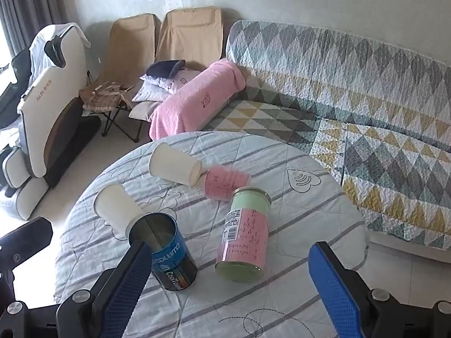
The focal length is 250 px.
How wide is the green-and-pink canister from the gripper's point of view? I need it in m. Use a full sentence. The span of the green-and-pink canister from edge to edge is 0.063 m.
How long is the green-and-pink canister from one end to the other? I need it in m. Use a full sentence. Tip to tip, the green-and-pink canister measures about 0.146 m.
Looking at this photo, what's the depth of the pink cup? I need it in m. Use a full sentence. Seen from the camera, the pink cup lies at a depth of 0.423 m.
How far is the striped quilted cover from where the picture was taken? I need it in m. Use a full sentence. The distance between the camera and the striped quilted cover comes out to 0.299 m.
From the camera, how far is the blue tin? I need it in m. Use a full sentence. The blue tin appears at a camera distance of 0.284 m.
